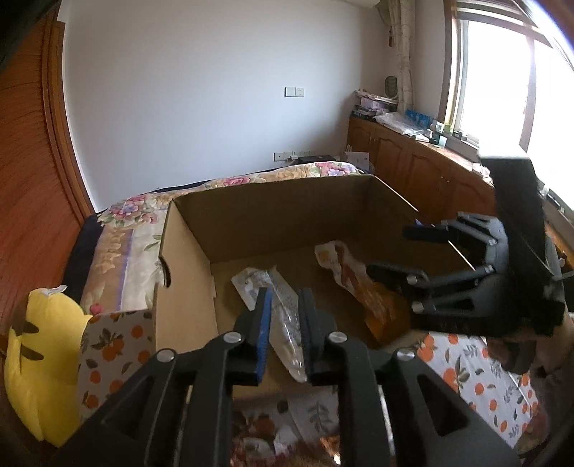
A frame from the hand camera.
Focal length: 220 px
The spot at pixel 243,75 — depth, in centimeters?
approximately 135.5 cm
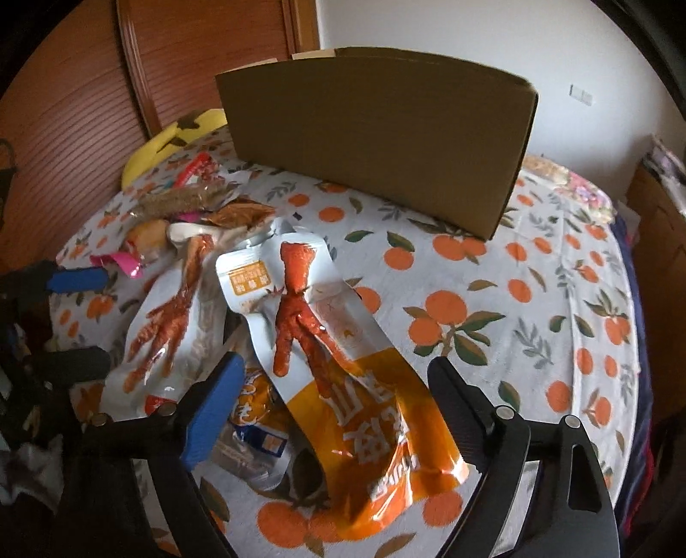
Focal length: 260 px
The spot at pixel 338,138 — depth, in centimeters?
approximately 19.5 cm
